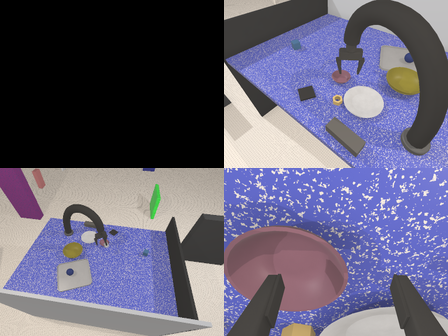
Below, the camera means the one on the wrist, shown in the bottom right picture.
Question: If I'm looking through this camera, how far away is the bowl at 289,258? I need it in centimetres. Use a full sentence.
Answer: From where the picture was taken, the bowl at 289,258 is about 15.4cm away.

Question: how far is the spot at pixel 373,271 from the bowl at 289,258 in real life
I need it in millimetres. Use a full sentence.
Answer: Measured in 3D, the distance from the bowl at 289,258 to the spot at pixel 373,271 is 77mm.

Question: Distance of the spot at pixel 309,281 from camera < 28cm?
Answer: yep

